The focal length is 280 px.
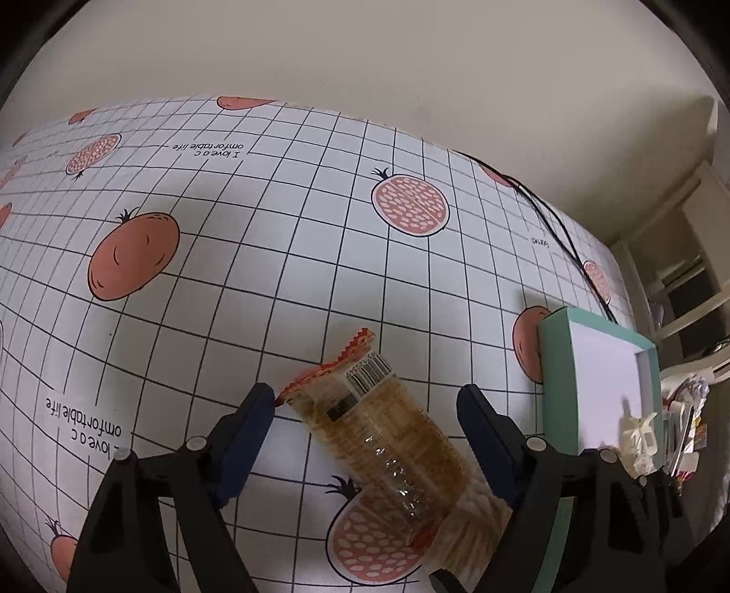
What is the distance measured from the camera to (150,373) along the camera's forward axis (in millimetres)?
107

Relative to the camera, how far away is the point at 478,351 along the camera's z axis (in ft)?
0.535

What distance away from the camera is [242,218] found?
15.6cm

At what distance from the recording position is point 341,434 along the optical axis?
103 millimetres

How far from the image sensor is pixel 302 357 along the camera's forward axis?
13.4 cm

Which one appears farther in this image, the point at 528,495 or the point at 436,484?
the point at 436,484

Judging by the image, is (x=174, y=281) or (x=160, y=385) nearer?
(x=160, y=385)

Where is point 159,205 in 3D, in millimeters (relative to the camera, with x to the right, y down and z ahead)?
(-138, -74, 143)

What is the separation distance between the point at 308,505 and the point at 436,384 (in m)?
0.092

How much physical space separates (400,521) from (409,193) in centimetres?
21.5

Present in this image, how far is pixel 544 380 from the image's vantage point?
0.545ft

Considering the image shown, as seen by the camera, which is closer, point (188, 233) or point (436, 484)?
point (436, 484)

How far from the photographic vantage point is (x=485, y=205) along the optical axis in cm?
23.0

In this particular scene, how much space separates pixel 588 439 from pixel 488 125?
1.208 ft

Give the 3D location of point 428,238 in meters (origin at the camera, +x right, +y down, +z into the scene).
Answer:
(0.046, -0.053, 0.189)

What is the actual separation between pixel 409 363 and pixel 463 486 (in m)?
0.071

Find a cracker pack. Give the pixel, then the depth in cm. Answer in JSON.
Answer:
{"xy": [388, 438], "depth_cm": 10.5}

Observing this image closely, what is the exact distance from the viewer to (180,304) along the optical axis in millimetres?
125
